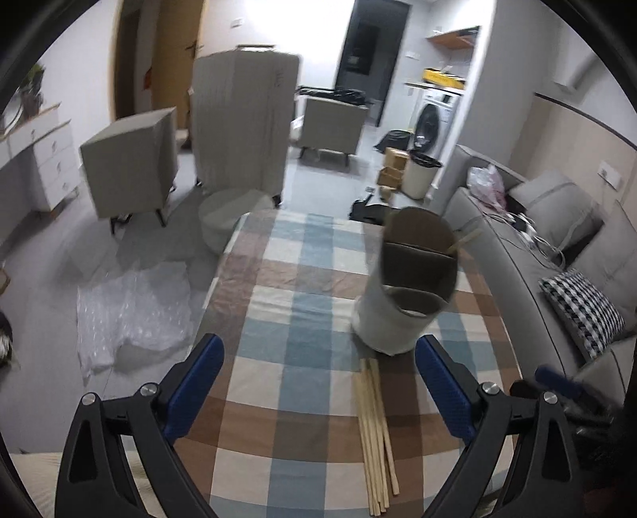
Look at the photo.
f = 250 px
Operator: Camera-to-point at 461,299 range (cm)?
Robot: Estimated at 44.7 centimetres.
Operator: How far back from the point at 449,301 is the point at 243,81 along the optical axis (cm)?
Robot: I'd say 36.1 centimetres.
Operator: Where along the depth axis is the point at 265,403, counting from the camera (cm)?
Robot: It's about 26.2 centimetres away.
